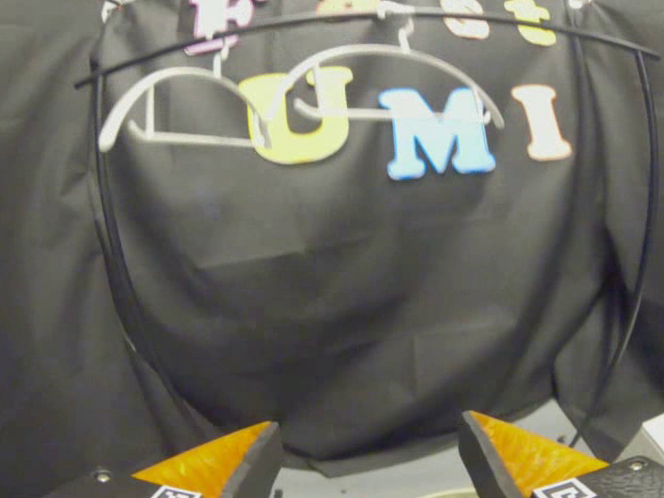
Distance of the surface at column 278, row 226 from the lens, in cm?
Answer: 95.3
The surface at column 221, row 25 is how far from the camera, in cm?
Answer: 87.2
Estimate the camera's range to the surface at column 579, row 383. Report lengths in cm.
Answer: 100.7
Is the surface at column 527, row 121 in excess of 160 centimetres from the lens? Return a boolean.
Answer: false
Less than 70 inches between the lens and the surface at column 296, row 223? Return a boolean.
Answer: true
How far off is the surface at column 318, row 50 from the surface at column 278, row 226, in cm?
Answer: 65.7
